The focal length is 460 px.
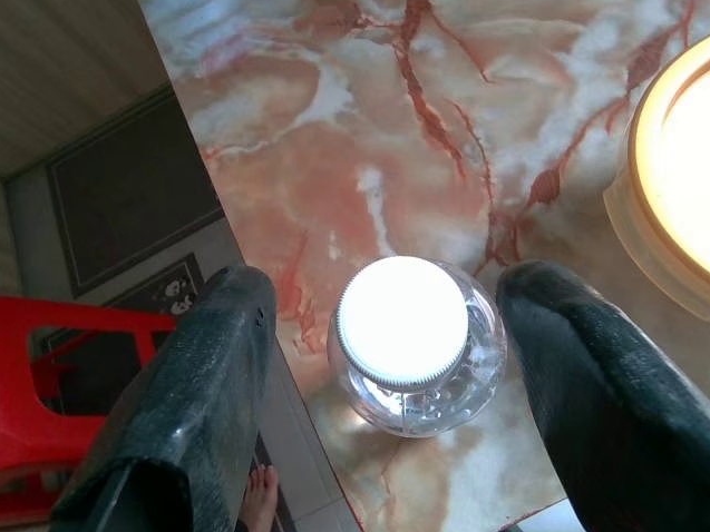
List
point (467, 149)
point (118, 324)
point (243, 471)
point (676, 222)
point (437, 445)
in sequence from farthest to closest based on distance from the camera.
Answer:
point (118, 324)
point (467, 149)
point (437, 445)
point (676, 222)
point (243, 471)

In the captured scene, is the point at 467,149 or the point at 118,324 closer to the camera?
the point at 467,149

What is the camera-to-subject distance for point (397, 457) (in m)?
0.215

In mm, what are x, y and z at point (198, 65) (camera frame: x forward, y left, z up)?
(321, 112, 144)

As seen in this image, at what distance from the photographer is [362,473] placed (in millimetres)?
216

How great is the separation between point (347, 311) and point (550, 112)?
209 millimetres

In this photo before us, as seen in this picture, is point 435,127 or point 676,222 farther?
point 435,127

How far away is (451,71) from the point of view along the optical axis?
0.883ft

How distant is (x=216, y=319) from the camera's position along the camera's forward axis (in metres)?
0.070

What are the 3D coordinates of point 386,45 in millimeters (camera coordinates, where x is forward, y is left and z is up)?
(286, -20, 142)

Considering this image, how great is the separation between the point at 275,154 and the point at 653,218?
0.673 ft

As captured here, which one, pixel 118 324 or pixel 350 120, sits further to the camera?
pixel 118 324

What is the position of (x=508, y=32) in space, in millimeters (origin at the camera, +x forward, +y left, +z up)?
(268, -93, 141)

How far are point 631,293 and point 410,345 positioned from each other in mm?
169

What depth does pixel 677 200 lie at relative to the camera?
162mm

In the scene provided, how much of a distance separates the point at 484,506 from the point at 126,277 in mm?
1107

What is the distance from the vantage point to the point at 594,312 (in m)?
0.070

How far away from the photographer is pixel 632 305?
0.685 ft

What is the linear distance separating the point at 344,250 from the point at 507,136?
11.1cm

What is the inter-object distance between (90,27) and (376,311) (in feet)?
4.157

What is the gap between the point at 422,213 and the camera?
9.71 inches

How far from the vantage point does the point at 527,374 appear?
0.095 metres

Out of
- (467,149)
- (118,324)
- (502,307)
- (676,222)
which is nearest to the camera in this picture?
(502,307)
